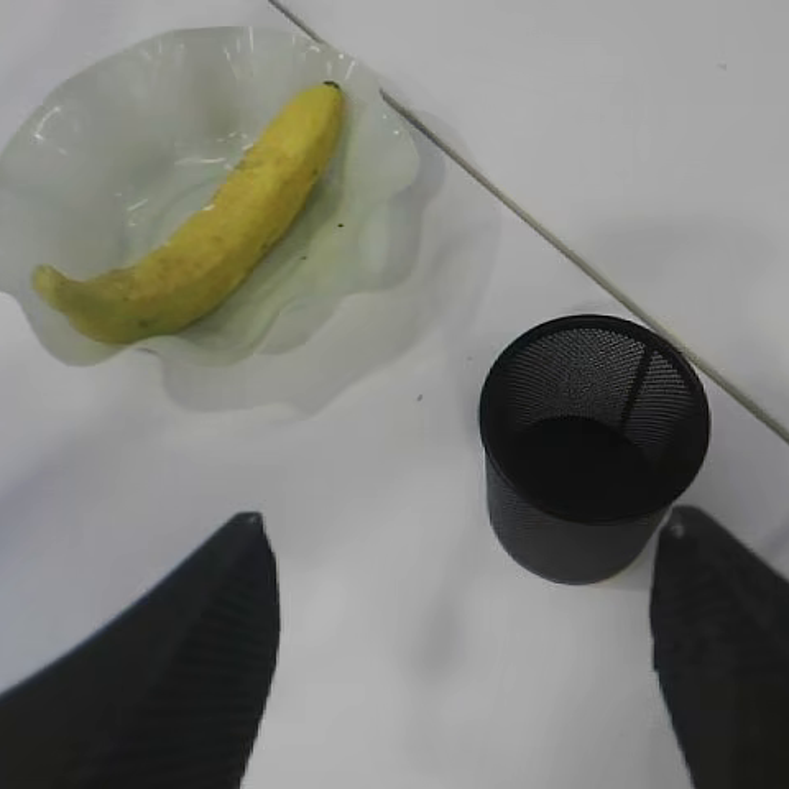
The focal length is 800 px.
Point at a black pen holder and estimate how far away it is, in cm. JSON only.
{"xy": [595, 446], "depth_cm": 38.8}
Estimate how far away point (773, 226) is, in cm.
45.1
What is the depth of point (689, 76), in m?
0.51
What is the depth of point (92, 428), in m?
0.41
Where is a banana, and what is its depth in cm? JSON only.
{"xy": [203, 230], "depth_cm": 42.2}
